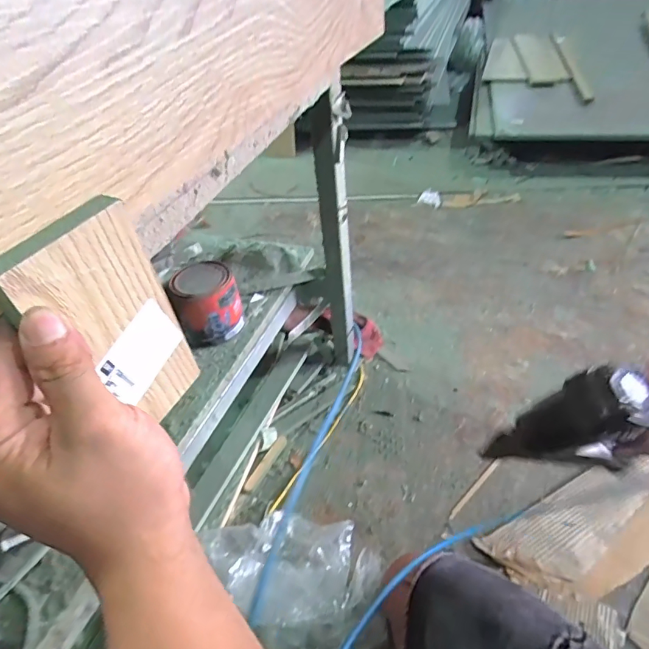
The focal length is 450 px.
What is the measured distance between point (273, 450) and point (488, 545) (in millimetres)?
456

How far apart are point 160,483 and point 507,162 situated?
1994 millimetres

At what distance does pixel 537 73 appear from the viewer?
2.126m

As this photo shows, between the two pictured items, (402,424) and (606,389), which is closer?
(606,389)

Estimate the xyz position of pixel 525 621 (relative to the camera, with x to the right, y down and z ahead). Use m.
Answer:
(0.229, 0.338, 0.506)

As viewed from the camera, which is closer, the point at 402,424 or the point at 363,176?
the point at 402,424

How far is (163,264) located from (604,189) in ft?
5.389

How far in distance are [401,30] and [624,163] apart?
1016 mm

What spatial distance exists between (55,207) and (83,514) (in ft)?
0.463

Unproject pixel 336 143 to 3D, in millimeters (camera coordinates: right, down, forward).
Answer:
(21, -301, 742)

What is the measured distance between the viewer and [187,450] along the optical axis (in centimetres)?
69.3

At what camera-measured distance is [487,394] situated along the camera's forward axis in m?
1.049

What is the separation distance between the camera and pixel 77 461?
180 millimetres

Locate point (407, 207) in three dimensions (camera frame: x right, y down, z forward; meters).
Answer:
(0.318, -0.449, 1.706)

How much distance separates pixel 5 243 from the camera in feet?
0.649

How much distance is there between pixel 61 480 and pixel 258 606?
0.628 m

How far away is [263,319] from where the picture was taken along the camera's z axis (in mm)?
872

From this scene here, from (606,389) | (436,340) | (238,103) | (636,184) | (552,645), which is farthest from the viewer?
(636,184)

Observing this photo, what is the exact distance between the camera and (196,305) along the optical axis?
2.475ft

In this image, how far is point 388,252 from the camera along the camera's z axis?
58.93 inches

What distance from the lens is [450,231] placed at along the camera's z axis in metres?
1.633

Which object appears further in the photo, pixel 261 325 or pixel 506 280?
pixel 506 280

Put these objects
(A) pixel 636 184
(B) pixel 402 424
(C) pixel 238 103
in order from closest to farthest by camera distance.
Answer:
(C) pixel 238 103 → (B) pixel 402 424 → (A) pixel 636 184
